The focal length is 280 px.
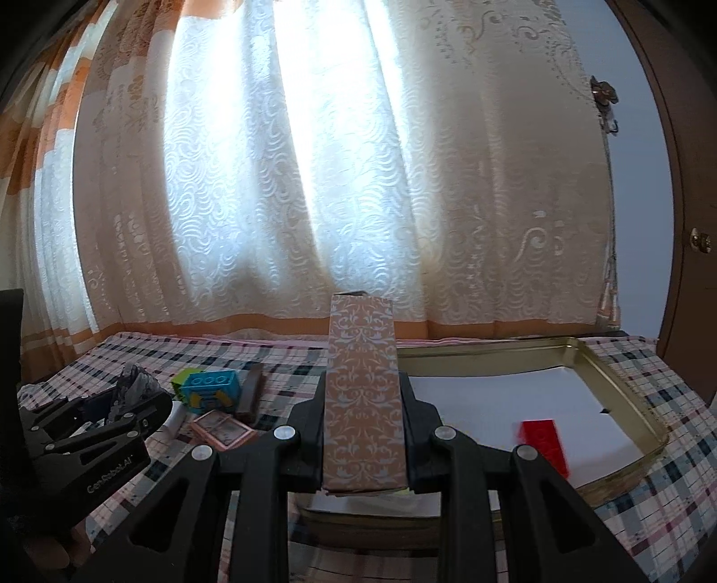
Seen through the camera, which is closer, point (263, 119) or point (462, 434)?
point (462, 434)

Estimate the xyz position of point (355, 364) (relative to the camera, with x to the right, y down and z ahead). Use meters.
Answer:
(-0.002, 0.019, 0.094)

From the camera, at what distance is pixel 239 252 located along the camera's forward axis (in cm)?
44.7

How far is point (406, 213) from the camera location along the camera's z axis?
1.122 ft

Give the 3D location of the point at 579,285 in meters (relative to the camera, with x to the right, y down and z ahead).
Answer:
(0.346, -0.037, 0.336)

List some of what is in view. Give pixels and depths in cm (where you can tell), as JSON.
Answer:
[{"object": "upright orange patterned box", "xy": [362, 399], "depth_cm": 8.6}, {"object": "gold tray", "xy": [628, 395]}, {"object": "blue toy brick", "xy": [211, 390], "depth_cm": 25.7}, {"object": "red block", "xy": [545, 444], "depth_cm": 16.0}, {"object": "small pink case", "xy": [222, 428], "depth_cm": 22.6}]

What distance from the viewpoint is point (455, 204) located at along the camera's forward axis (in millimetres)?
332

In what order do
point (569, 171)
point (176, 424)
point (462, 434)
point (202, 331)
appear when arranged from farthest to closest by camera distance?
point (202, 331) → point (569, 171) → point (176, 424) → point (462, 434)

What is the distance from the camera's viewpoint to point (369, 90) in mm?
279

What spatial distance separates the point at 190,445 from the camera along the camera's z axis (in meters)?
0.218

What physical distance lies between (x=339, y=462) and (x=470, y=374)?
262 mm

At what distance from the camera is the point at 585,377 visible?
0.768 feet

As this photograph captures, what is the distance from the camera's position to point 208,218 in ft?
1.329

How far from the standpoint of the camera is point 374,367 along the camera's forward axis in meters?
0.094

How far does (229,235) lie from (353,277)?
24.1 cm

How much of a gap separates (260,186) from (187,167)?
16.1 cm

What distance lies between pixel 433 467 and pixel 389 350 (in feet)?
0.146
